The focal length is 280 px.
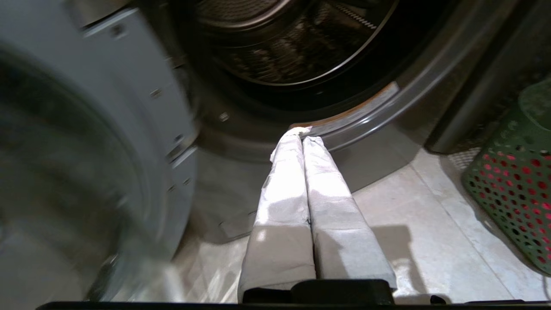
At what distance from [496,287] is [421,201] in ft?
0.816

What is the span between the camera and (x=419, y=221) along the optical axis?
0.739 m

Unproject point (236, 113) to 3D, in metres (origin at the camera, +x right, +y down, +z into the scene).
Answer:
(-0.062, -0.071, 0.428)

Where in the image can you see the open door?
[129, 107]

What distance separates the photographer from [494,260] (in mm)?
685

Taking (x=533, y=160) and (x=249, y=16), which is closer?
(x=533, y=160)

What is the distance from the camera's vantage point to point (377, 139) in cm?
62.6

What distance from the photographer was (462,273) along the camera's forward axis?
2.183 ft

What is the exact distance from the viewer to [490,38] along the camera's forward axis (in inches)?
20.64

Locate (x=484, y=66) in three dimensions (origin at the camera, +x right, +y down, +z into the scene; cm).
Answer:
(44.9, -20.2, 60.4)

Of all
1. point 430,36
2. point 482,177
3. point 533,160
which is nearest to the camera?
point 430,36

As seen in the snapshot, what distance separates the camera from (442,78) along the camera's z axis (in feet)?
1.808

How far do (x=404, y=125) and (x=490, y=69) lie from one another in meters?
0.211

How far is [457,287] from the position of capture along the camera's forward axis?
2.123 ft

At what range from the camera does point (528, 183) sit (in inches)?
23.93

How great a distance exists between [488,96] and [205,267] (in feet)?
2.679

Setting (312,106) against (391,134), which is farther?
(391,134)

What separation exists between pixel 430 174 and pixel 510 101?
0.885ft
